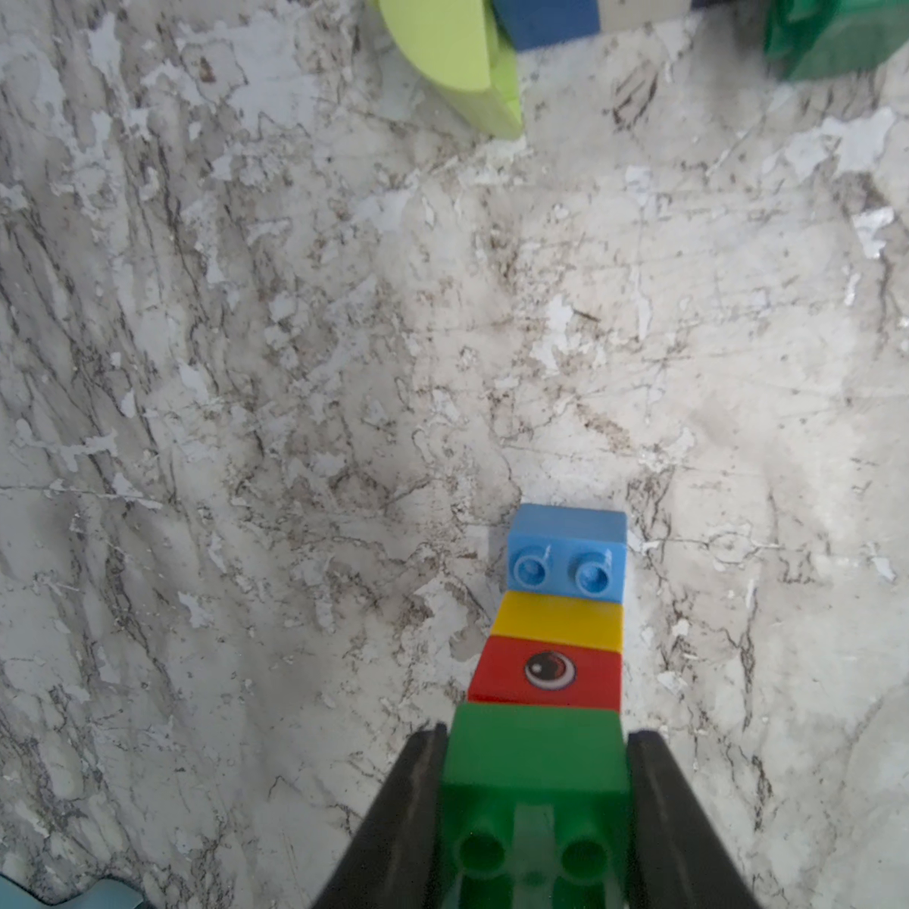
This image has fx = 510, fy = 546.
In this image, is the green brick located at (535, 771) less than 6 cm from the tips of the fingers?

Yes

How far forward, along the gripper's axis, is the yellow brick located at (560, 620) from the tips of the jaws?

Around 2.9 cm

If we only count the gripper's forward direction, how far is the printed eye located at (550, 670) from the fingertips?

Around 1.2 cm

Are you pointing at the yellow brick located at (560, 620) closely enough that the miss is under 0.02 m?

Yes

